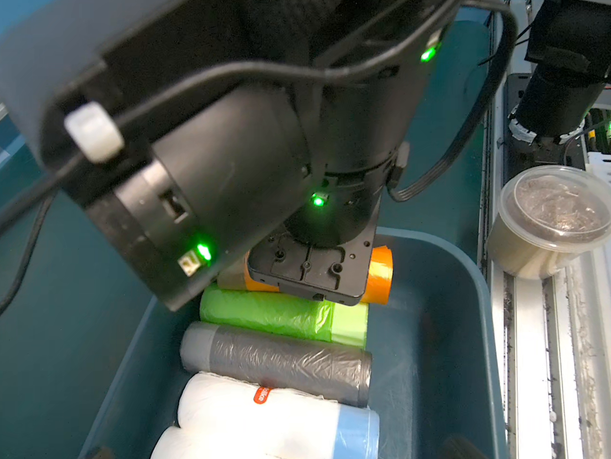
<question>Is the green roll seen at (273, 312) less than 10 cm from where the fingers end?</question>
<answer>No.</answer>
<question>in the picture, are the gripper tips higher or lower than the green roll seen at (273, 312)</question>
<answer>Lower.</answer>
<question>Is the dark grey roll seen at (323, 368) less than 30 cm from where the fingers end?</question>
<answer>Yes.</answer>
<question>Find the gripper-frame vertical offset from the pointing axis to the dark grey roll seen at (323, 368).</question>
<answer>Down 8.5 cm.</answer>
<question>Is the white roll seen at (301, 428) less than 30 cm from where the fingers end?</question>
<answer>Yes.</answer>
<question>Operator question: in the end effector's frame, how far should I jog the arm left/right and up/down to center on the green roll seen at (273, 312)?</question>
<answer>Right 0.2 cm; down 6.4 cm.</answer>
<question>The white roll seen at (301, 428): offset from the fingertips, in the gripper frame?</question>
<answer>Right 2.1 cm; down 10.3 cm; forward 8.5 cm.</answer>
